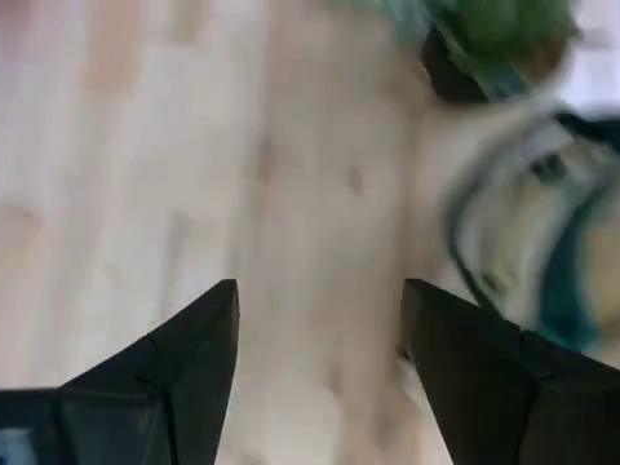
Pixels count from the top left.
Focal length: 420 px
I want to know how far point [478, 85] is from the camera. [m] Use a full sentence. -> Point [478, 85] sits 0.274 m from the camera.
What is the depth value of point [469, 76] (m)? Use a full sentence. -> From the viewpoint of this photo, point [469, 76] is 0.274 m away.
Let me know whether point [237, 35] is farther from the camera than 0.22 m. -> yes
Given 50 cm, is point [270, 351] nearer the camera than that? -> yes
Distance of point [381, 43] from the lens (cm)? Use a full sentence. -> Point [381, 43] is at a depth of 33.6 cm.
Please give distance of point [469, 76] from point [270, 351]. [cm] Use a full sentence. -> Point [469, 76] and point [270, 351] sit about 22.4 cm from each other.
